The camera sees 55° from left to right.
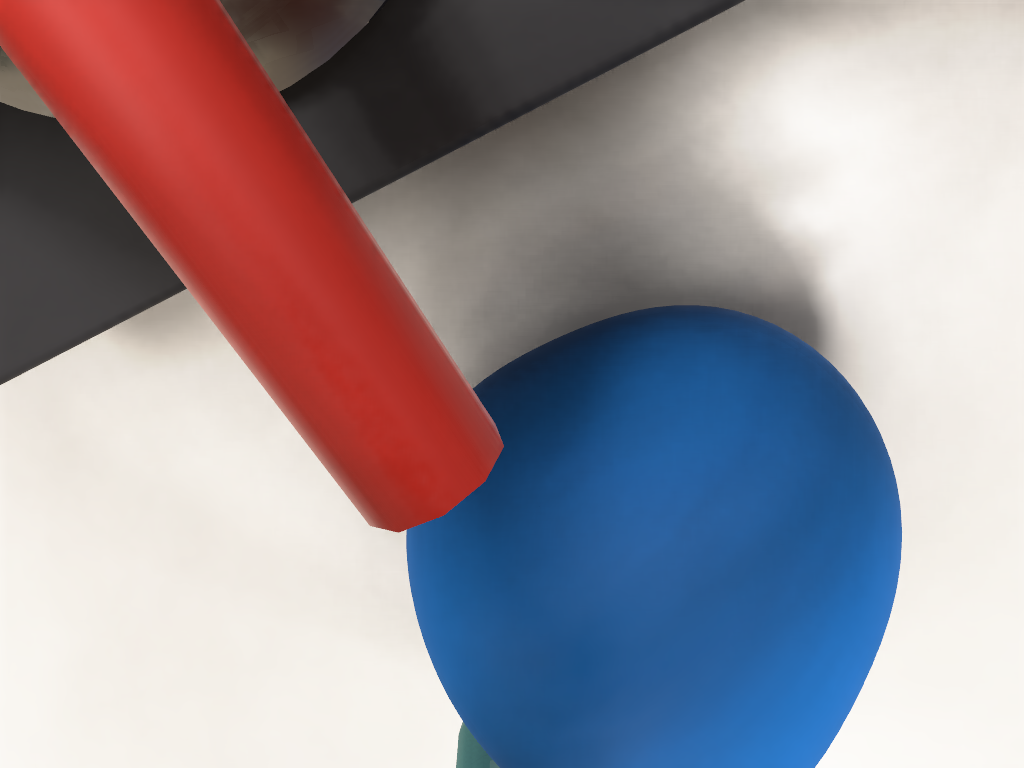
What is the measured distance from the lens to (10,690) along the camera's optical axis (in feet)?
0.741

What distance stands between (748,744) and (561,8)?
86 mm

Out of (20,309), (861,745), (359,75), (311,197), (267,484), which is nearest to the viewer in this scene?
(311,197)

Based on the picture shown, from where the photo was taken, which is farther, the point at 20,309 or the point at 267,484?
the point at 267,484

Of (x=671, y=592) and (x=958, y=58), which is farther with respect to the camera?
(x=958, y=58)

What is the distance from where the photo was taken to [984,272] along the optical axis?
15.1 cm

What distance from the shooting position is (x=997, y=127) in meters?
0.140

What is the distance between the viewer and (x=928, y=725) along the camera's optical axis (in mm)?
205

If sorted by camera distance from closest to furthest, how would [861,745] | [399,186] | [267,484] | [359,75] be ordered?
[359,75]
[399,186]
[267,484]
[861,745]

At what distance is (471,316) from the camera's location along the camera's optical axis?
0.163m

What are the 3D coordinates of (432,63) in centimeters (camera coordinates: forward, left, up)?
(10.7, 0.9, 3.5)

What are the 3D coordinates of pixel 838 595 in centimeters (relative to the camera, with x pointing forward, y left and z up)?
(11.8, -3.9, -2.5)

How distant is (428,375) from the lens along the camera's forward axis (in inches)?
3.46

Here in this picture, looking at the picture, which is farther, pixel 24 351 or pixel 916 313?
pixel 916 313

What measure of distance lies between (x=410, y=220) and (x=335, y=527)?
2.64 inches

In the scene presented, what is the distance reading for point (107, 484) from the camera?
0.623ft

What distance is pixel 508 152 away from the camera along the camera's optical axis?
0.148m

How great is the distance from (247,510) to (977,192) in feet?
0.455

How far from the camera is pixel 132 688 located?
22.2 centimetres

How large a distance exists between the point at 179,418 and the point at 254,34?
10.1 centimetres

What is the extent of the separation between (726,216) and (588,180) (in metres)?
0.022

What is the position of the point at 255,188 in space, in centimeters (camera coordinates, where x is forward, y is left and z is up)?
(7.7, 2.0, 1.5)

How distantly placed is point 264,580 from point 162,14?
14.7cm
